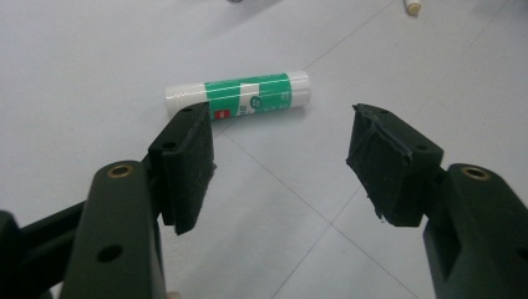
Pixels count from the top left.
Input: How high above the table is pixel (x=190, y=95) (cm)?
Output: 2.2 centimeters.
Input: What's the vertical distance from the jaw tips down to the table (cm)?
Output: 6.4 centimeters.
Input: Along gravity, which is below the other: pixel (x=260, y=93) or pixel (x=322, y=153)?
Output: Pixel (x=322, y=153).
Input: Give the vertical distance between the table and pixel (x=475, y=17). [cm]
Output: 0.0 centimeters.
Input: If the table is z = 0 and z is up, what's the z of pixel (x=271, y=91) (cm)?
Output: 2.1 centimeters.
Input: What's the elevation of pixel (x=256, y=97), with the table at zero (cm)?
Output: 1.9 centimeters.
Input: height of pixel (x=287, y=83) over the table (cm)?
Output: 2.3 centimeters.
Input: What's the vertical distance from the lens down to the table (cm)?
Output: 15.2 centimeters.
